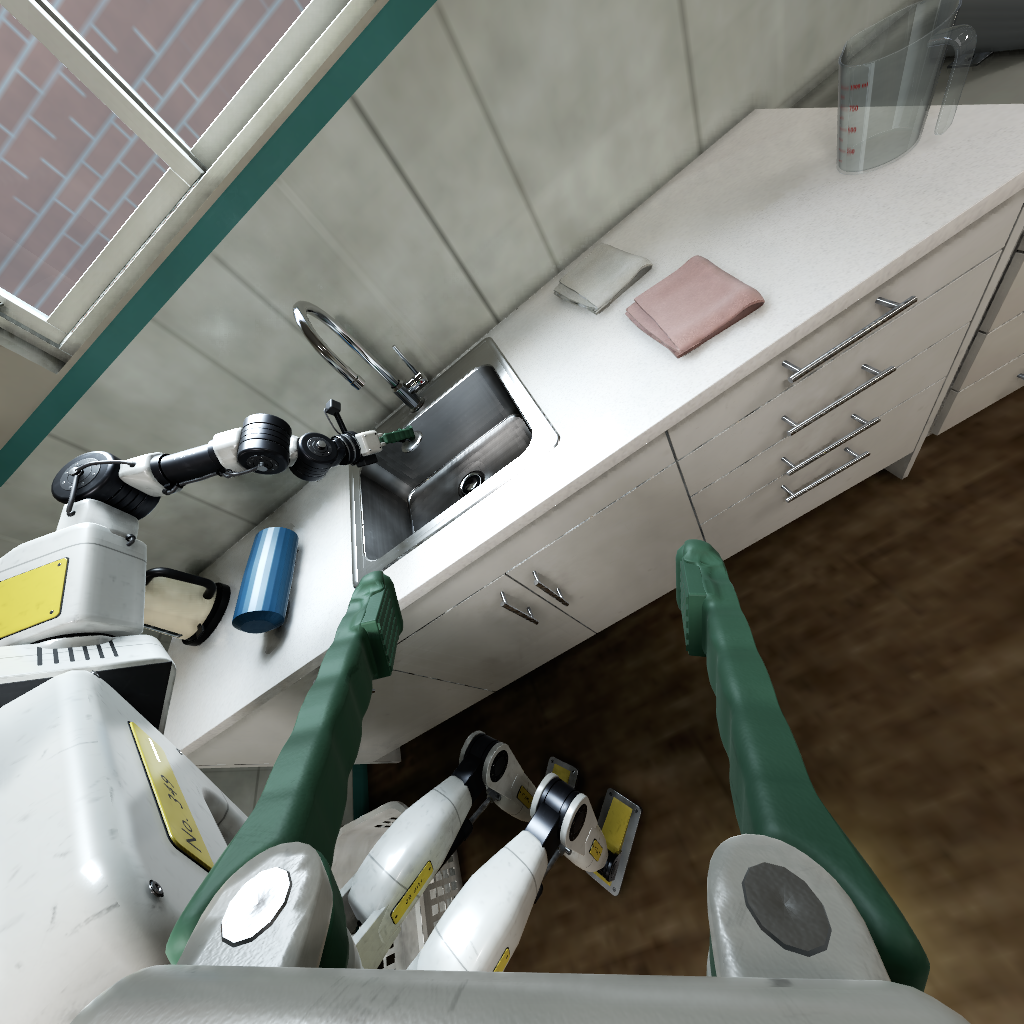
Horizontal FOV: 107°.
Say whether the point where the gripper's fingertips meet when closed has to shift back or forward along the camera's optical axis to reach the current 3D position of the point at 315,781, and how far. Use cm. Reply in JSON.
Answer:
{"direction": "back", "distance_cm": 9.0}

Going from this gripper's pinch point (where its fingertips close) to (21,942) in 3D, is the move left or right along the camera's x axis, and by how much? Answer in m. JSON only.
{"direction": "left", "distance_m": 0.256}

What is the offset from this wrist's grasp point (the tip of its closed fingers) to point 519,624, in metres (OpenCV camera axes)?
(0.011, 0.275, 0.861)

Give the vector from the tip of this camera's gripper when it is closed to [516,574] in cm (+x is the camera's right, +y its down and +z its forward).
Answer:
(0.1, 10.7, 68.0)

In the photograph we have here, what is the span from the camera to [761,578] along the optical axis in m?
1.218

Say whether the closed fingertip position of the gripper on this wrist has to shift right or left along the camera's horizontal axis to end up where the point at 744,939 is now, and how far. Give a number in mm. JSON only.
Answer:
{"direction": "right", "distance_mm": 20}

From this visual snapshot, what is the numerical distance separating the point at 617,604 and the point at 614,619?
0.102 metres

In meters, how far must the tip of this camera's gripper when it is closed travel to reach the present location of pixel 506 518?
0.498

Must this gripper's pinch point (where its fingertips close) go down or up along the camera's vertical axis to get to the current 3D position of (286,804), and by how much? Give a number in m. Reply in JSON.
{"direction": "down", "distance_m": 0.025}

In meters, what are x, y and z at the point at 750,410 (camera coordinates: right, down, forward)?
(0.449, -0.191, 0.708)

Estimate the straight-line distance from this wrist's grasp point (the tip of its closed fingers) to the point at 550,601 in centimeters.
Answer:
85.2

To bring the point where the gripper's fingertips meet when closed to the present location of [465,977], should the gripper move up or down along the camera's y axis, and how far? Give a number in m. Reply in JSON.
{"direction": "down", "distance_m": 0.018}

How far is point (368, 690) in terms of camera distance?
12.9cm

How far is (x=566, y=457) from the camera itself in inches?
26.14

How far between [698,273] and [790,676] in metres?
1.079

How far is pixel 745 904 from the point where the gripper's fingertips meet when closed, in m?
0.126

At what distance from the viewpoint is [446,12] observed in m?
0.639

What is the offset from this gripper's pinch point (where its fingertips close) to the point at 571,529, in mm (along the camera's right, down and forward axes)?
(118, 3, 629)

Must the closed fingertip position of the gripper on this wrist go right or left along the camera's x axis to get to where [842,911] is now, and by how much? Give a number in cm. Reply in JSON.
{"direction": "right", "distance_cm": 3.3}

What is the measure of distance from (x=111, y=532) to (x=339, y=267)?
672 millimetres
